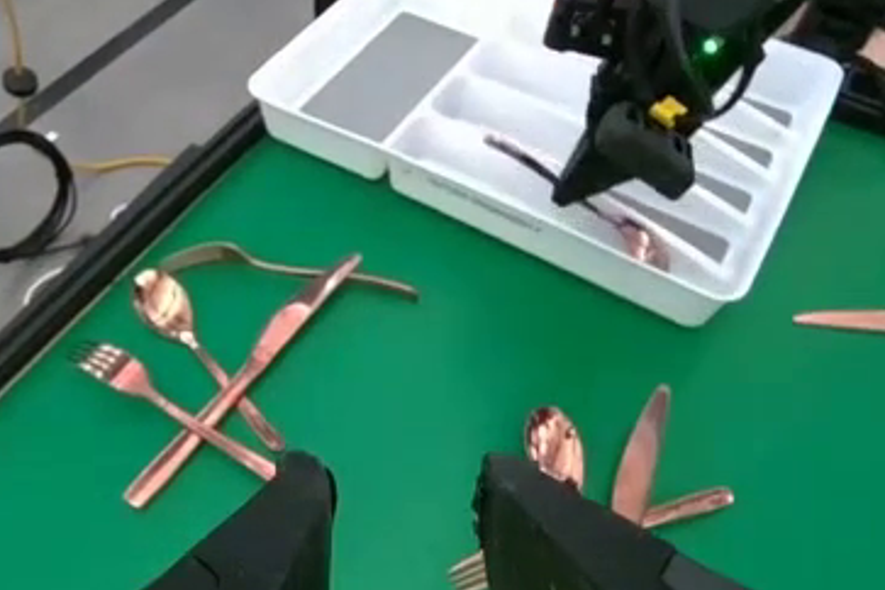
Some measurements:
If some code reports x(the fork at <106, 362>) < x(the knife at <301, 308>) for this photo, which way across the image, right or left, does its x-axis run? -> right
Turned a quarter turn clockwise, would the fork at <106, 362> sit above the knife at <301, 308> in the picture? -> yes
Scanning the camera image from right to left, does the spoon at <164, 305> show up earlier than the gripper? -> no
